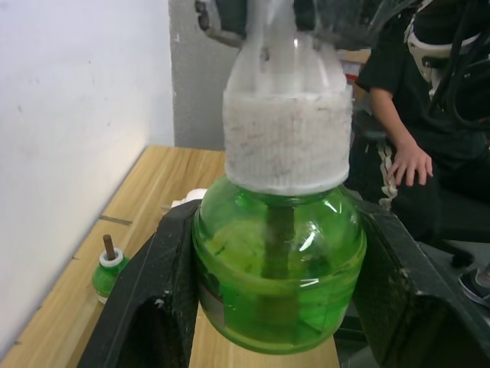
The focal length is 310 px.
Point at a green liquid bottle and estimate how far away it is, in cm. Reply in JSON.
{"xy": [279, 258], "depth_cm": 6.3}
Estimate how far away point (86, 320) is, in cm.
28.5
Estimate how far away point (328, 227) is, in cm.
6.5
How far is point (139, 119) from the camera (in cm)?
53.0
